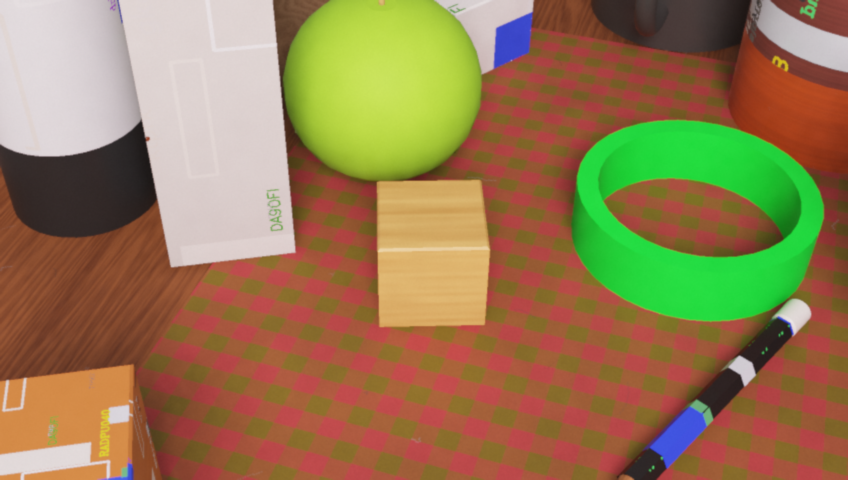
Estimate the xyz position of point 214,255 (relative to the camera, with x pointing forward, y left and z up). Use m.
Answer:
(0.409, 0.079, -0.006)

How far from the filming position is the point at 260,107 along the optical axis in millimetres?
370

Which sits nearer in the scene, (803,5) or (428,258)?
(428,258)

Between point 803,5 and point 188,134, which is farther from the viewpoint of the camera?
point 803,5

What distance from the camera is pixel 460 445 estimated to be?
348 mm

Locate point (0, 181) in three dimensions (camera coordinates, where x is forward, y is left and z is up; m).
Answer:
(0.449, 0.176, 0.024)

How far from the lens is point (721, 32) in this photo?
0.53 meters

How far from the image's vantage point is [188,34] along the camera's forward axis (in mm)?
346

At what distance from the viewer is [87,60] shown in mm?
378

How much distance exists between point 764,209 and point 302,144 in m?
0.20

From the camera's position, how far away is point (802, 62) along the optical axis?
1.430 feet

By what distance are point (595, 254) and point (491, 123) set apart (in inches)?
4.11

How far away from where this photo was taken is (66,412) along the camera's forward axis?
0.860 ft

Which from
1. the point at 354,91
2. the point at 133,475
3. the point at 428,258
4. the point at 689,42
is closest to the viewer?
the point at 133,475

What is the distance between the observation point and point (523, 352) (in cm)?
37.9

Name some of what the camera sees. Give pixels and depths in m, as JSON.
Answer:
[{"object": "block", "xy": [432, 253], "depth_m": 0.364}]

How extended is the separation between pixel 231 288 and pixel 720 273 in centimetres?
17.7

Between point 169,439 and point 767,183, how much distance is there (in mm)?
250
